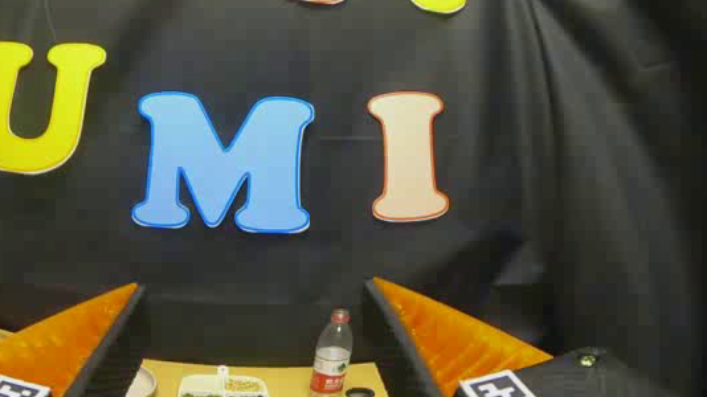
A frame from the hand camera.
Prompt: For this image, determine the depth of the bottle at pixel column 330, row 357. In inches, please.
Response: 27.6 inches.

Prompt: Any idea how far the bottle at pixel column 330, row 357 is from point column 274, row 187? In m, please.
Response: 0.384 metres.

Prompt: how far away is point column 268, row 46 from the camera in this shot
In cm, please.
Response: 79.5 centimetres.

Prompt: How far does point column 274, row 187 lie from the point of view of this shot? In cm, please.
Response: 81.9 centimetres.

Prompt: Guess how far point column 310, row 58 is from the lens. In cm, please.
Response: 82.1 centimetres.

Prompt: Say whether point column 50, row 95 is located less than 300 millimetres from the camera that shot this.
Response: No.

